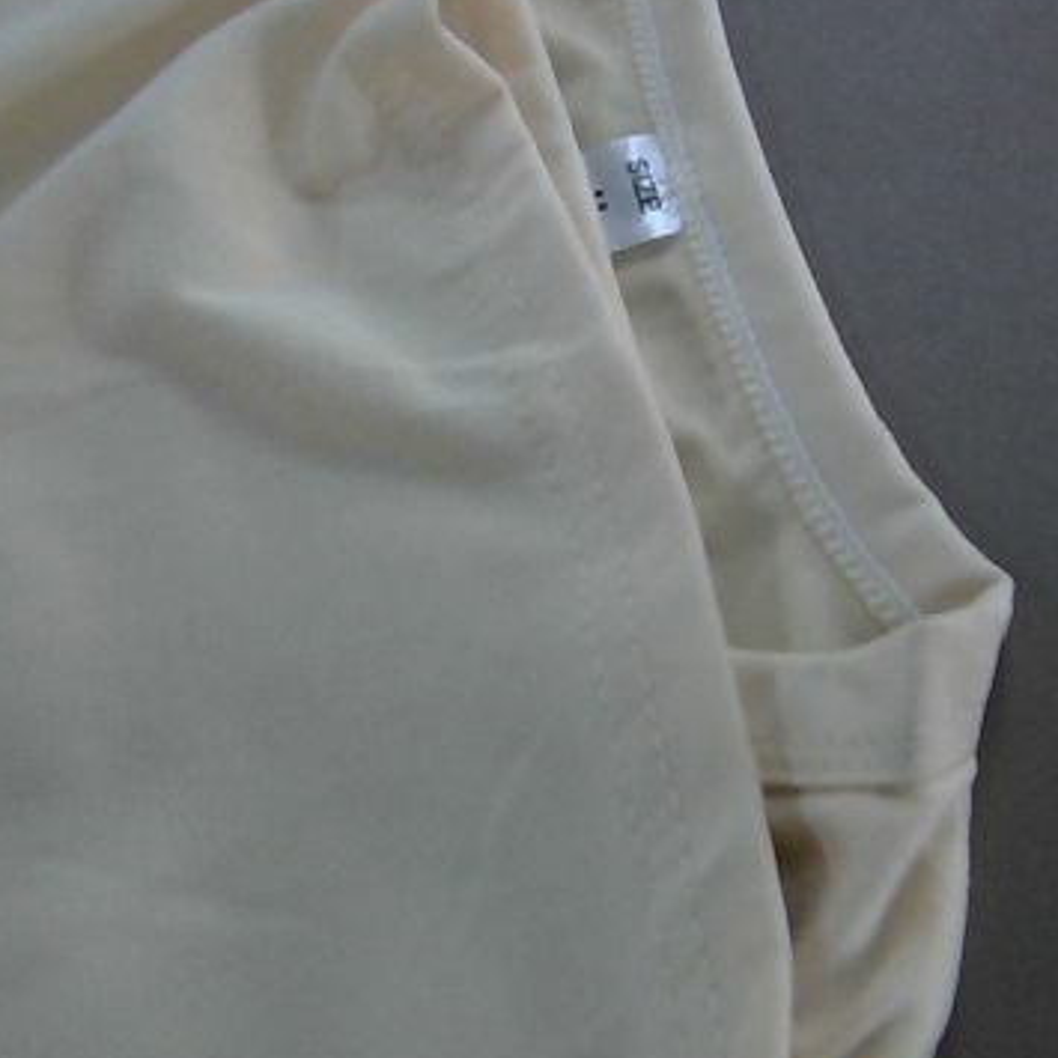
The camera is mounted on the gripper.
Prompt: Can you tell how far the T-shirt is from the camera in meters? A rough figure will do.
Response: Around 0.19 m.

